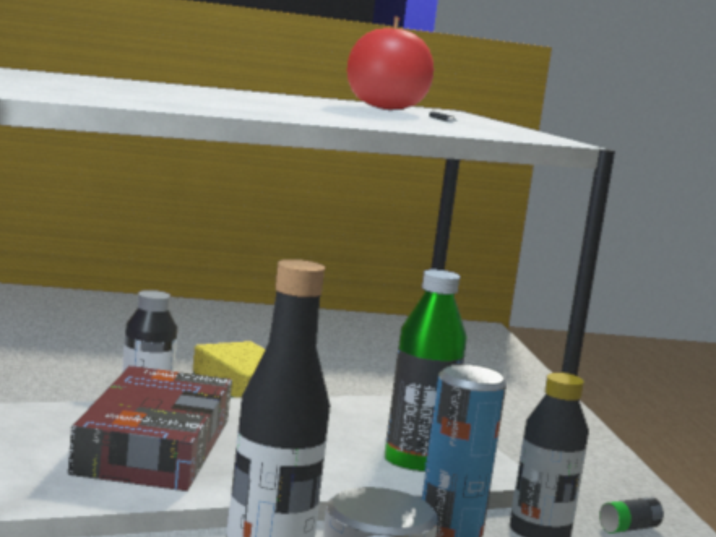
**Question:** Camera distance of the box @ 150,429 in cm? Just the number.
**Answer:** 97.4

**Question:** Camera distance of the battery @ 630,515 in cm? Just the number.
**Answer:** 102.1

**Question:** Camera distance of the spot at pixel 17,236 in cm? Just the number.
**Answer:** 159.8

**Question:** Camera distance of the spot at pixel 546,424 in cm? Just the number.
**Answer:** 97.9

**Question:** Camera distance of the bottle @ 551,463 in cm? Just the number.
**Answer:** 97.9

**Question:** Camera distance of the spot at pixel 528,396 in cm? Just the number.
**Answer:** 139.2

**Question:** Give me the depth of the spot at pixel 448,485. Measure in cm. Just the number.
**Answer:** 95.3

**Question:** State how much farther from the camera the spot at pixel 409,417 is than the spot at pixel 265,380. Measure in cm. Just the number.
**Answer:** 25.8

